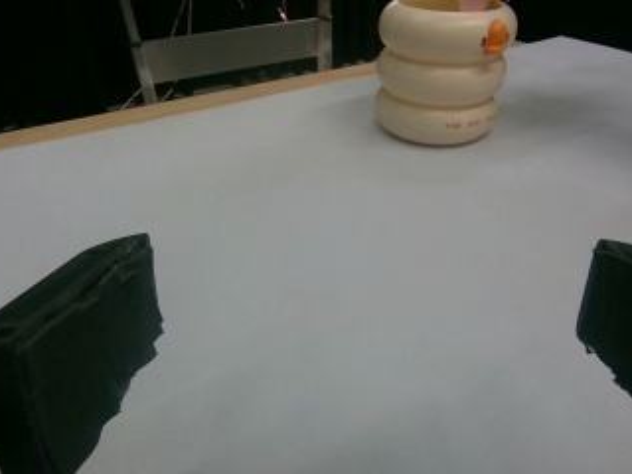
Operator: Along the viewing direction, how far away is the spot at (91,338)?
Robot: About 6.6 cm.
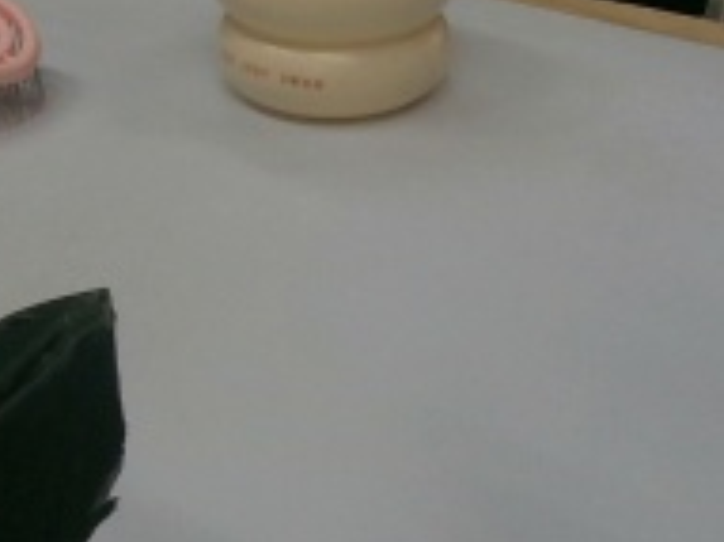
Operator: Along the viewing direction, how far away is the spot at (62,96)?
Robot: About 36.3 cm.
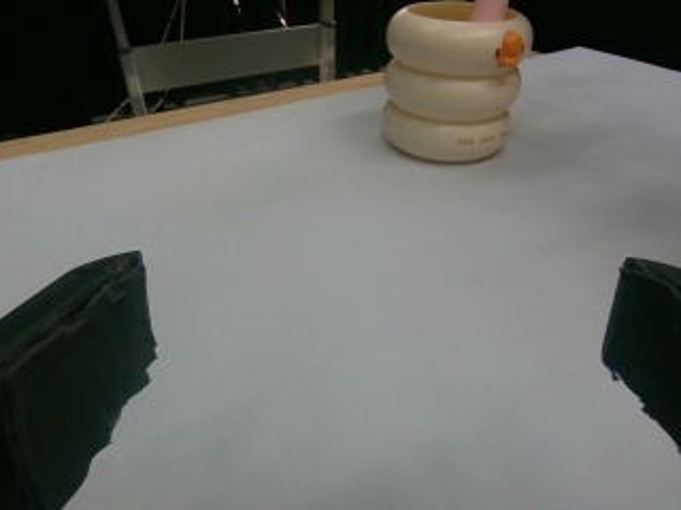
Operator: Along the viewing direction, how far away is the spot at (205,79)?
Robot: About 172.1 cm.
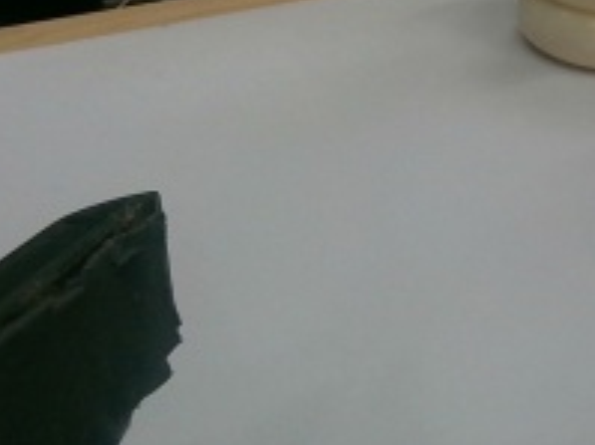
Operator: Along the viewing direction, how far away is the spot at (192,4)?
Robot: About 49.7 cm.
